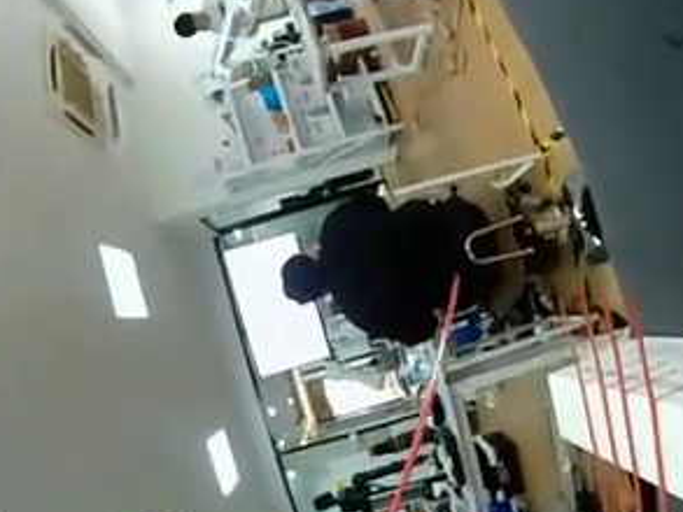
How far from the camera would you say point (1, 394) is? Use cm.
181
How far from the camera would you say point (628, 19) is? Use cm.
29
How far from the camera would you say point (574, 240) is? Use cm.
193
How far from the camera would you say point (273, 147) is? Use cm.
462
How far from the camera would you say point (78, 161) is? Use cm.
333
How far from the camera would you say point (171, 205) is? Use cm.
474
